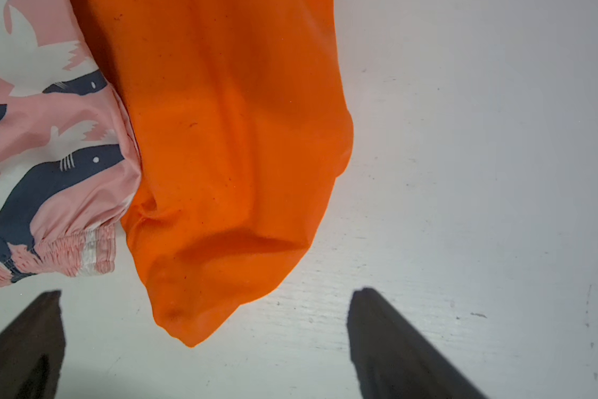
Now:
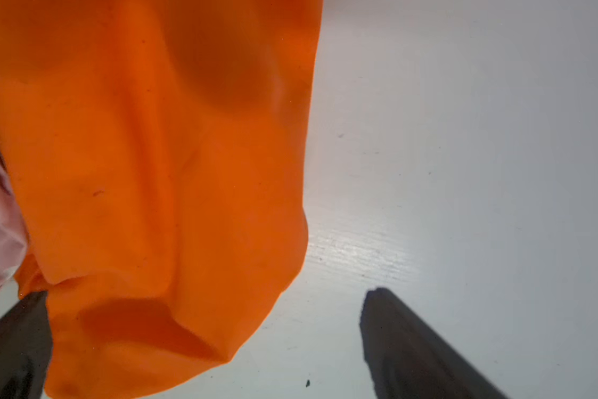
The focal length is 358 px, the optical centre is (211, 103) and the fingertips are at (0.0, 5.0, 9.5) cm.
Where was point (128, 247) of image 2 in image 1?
[217, 169]
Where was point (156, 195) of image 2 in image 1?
[233, 128]
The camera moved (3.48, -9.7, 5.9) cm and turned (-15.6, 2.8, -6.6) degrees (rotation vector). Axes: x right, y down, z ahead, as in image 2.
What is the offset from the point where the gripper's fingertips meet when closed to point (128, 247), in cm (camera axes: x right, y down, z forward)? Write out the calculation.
Match in image 1: (217, 169)
Lens distortion: small
Corrected for the turn = (217, 169) rotated by (15.6, -2.8, 6.6) degrees = (198, 70)
Disparity in y = 70 - 247 = -177 px
Pixels from centre = 70 - 103 = -33 px
Depth = (focal length * move down - pixels from centre * move ahead) / disparity = (358 * (-9.7) - (-33) * 5.9) / (-177) = (-3472.6 - (-194.7)) / (-177) = -3277.9 / (-177) = 18.5 cm
Right of the camera: about -4.3 cm
Down from the camera: about 7.0 cm
From the fingertips = (right, down, depth) - fingertips = (-4.3, 7.0, 18.5) - (0.0, 5.0, 9.5) = (-4.3, 2.0, 9.0) cm
Between the fingers? no
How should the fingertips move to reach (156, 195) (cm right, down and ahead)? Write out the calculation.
Match in image 1: (233, 128)
Lens distortion: small
Corrected for the turn = (233, 128) rotated by (15.6, -2.8, 6.6) degrees = (218, 31)
Disparity in y = 31 - 195 = -164 px
Pixels from centre = 31 - 103 = -72 px
Depth = (focal length * move down - pixels from centre * move ahead) / disparity = (358 * (-9.7) - (-72) * 5.9) / (-164) = (-3472.6 - (-424.8)) / (-164) = -3047.8 / (-164) = 18.6 cm
Right of the camera: about -2.8 cm
Down from the camera: about 4.4 cm
From the fingertips = (right, down, depth) - fingertips = (-2.8, 4.4, 18.6) - (0.0, 5.0, 9.5) = (-2.8, -0.6, 9.1) cm
Between the fingers? no
